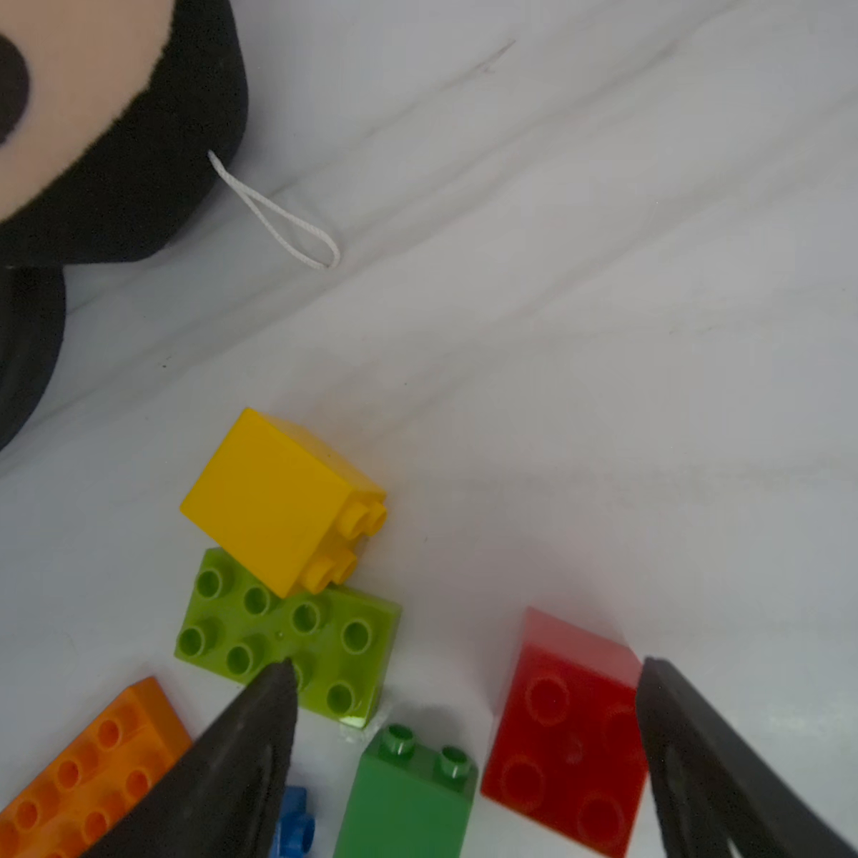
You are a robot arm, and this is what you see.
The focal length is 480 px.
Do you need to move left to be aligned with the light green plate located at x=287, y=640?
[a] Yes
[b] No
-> a
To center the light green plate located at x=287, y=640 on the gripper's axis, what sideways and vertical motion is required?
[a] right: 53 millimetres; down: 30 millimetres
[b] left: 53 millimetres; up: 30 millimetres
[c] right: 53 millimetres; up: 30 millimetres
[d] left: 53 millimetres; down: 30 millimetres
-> d
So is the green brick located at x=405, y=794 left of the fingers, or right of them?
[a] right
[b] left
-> b
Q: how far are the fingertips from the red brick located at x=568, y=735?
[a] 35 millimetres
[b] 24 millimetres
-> b
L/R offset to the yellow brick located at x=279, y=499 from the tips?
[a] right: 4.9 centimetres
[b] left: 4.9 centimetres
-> b
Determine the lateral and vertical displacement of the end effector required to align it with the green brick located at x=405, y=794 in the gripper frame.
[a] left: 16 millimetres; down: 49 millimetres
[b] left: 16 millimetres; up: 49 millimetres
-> a
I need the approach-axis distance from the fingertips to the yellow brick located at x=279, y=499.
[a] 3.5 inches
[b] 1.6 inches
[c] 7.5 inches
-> b
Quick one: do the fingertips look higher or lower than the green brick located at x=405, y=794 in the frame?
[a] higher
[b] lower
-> a
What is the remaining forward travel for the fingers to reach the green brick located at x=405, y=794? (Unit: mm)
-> 7 millimetres
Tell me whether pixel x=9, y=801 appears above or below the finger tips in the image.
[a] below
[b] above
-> a
